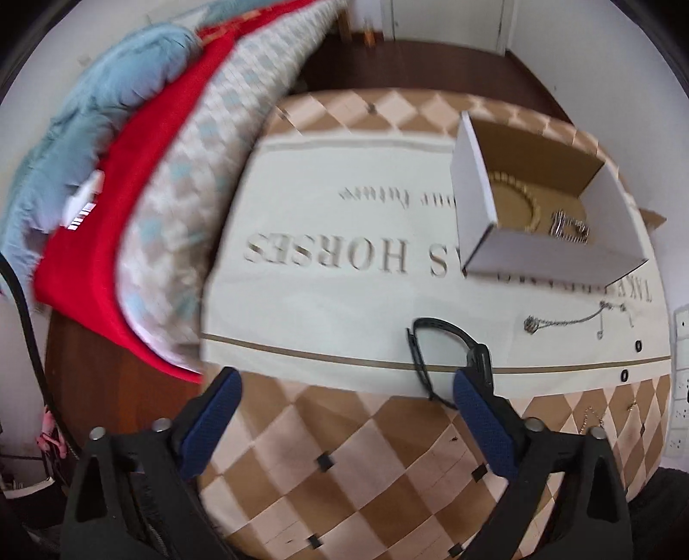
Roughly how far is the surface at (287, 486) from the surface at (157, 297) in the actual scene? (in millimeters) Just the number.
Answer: 230
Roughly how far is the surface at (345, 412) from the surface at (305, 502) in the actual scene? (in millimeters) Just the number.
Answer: 85
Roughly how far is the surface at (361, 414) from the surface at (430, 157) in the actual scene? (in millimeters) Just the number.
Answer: 249
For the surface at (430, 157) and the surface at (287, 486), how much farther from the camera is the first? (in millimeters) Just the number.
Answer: 79
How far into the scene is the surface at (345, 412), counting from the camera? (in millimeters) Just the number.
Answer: 177
